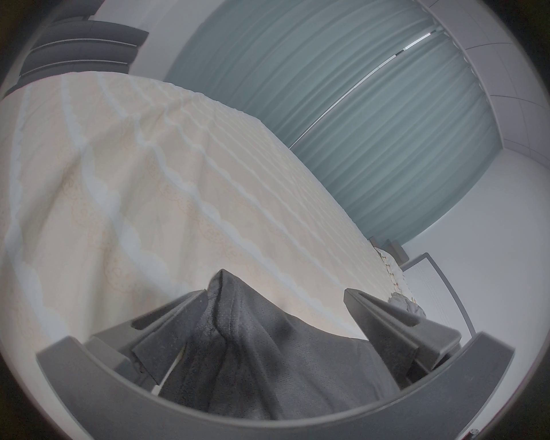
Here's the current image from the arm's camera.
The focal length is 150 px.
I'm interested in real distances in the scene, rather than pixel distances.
distance between the spot at (x=348, y=249) and the spot at (x=358, y=151): 108.7 centimetres
distance between the spot at (x=251, y=170) and the spot at (x=172, y=224): 19.8 centimetres
distance between the spot at (x=345, y=172) and the spot at (x=275, y=235): 130.5 centimetres
nearer of the spot at (x=345, y=172) and the spot at (x=172, y=224): The spot at (x=172, y=224)
